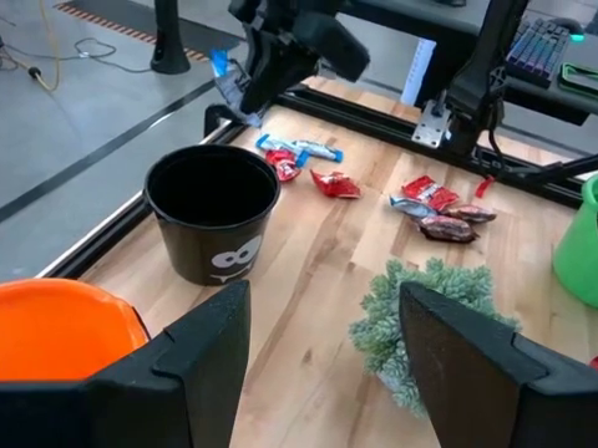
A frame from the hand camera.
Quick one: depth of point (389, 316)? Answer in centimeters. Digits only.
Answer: 35.3
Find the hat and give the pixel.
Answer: Not visible
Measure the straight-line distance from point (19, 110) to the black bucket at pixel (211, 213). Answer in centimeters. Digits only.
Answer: 221.5
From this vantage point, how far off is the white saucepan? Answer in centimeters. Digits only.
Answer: Not in frame
